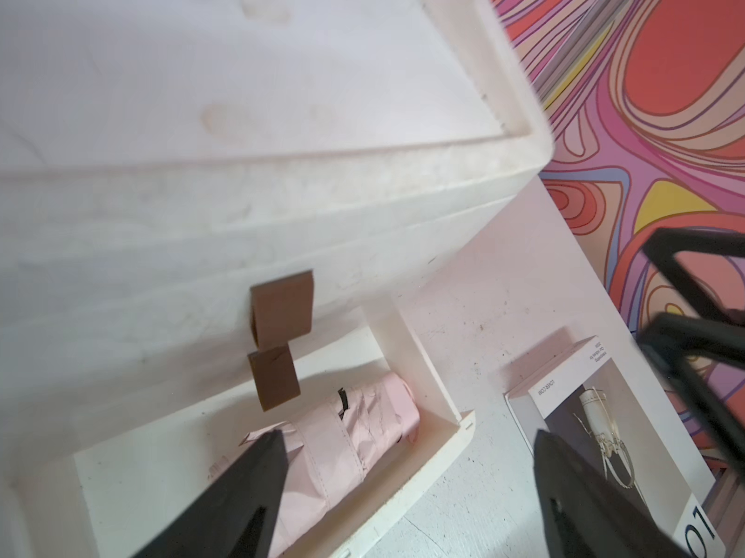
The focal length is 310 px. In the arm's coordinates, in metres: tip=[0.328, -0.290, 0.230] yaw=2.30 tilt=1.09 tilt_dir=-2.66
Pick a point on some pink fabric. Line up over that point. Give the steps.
Pink fabric: pixel (335, 448)
Where the gripper would land: (308, 470)
Error right in the picture ≈ 0.018 m
Error up in the picture ≈ 0.013 m
Picture right, in the arm's axes = (cos(yaw), sin(yaw)) = (cos(2.30), sin(2.30)) = (-0.666, 0.746)
Picture up, in the arm's axes = (-sin(yaw), cos(yaw)) = (-0.746, -0.666)
Move = error right · picture right + error up · picture up = 0.018 · (-0.666, 0.746) + 0.013 · (-0.746, -0.666) = (-0.022, 0.005) m
Goal = tip + move = (0.328, -0.290) + (-0.022, 0.005) = (0.306, -0.285) m
Length of the move = √((-0.022)² + 0.005²) = 0.023 m
Lined up before the move (within 0.02 m)? 0.023 ≥ 0.02, so no
